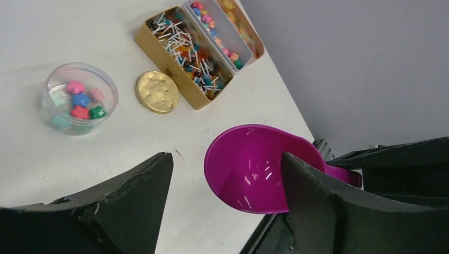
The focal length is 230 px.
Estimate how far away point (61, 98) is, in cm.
30.3
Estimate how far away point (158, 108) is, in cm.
41.5
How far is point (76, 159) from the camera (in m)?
0.314
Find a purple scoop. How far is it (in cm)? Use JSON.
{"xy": [242, 160], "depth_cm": 14.7}
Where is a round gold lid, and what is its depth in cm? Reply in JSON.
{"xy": [156, 88], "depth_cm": 42.2}
